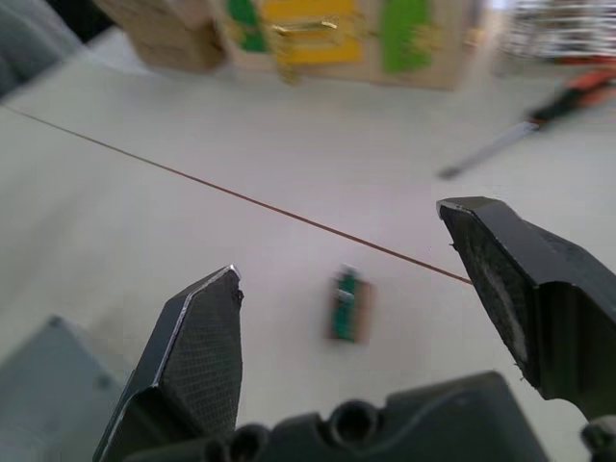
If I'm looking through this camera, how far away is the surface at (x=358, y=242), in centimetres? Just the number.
29.7
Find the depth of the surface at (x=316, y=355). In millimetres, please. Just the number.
236
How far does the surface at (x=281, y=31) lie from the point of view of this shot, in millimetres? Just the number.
380
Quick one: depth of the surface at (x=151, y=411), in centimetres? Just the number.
6.3
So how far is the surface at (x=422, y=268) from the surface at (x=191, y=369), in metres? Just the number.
0.230
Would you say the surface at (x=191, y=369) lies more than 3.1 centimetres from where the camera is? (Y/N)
Y
